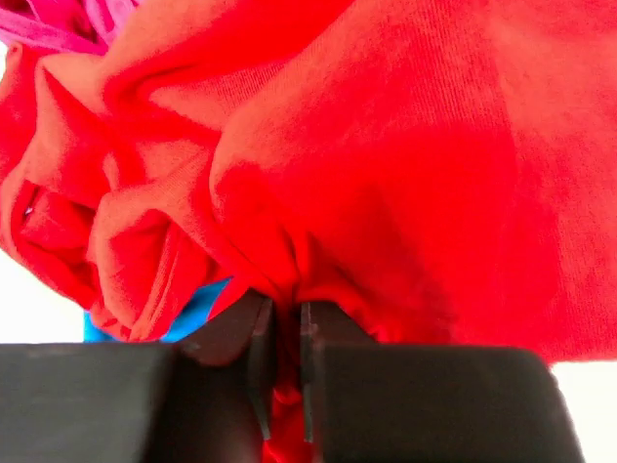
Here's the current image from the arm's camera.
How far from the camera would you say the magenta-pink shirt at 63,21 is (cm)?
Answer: The magenta-pink shirt at 63,21 sits about 16.7 cm away.
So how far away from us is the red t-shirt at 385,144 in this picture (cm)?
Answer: It's roughly 10.3 cm from the lens.
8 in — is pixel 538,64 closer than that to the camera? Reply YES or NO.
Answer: YES
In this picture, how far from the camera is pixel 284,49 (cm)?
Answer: 10.8 cm, roughly.
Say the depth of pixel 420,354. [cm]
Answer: About 3.4 cm.
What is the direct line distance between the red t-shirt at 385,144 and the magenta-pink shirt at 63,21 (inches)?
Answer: Just about 6.2 in.
